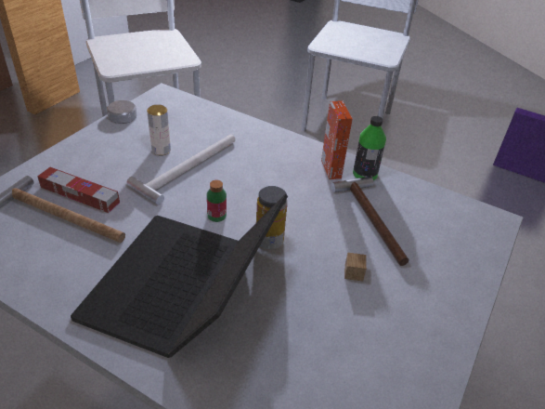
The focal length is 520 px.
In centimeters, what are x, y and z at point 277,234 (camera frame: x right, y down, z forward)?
(1.0, 6.7, 114.0)

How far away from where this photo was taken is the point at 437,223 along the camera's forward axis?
1.273 metres

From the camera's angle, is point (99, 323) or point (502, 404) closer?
point (99, 323)

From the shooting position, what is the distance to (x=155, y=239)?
1161 millimetres

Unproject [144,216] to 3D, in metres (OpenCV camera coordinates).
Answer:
(-0.306, 0.028, 1.234)

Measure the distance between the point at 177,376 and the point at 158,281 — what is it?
0.715ft

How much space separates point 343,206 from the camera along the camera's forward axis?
4.269 ft

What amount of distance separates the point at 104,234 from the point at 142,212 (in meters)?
0.117

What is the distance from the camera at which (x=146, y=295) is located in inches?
40.98

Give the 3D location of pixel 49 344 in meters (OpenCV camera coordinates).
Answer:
(-0.729, 0.457, 1.690)

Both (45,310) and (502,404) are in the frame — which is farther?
(502,404)

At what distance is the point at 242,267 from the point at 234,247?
0.898 ft

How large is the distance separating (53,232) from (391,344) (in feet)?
2.553

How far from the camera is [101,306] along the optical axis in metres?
1.014

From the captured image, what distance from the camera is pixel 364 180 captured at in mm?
1347

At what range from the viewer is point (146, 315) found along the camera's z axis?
39.45 inches

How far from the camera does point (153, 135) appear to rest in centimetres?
137.6

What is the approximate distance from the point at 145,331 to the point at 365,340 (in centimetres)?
42.3

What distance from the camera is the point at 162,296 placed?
1040 millimetres

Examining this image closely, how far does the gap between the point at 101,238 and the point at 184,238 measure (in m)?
0.188
